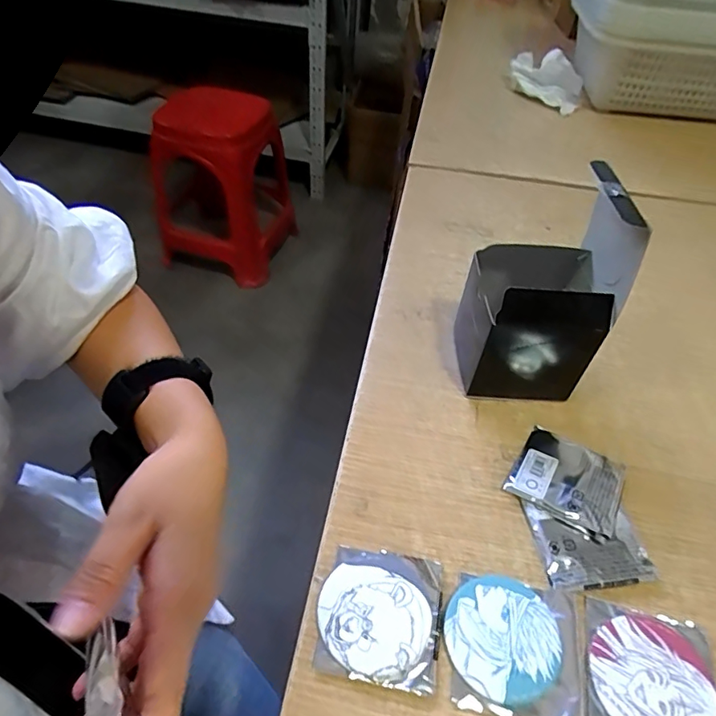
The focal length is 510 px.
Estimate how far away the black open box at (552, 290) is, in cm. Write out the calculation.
Edge pixels: (611, 167), (469, 396)
Real size ≈ 19.4 cm
Apparent size = √((611 - 469)² + (396 - 167)²) = 269 px
Depth = focal length · real size / apparent size = 510 · 19.4 / 269 = 36.8 cm
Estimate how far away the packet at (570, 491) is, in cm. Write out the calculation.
Edge pixels: (507, 476), (615, 534)
Real size ≈ 8.4 cm
Apparent size = √((615 - 507)² + (534 - 476)²) = 123 px
Depth = focal length · real size / apparent size = 510 · 8.4 / 123 = 34.8 cm
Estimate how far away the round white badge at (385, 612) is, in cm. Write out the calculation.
Edge pixels: (384, 550), (384, 688)
Real size ≈ 7.8 cm
Apparent size = 688 - 550 = 138 px
Depth = focal length · real size / apparent size = 510 · 7.8 / 138 = 28.8 cm
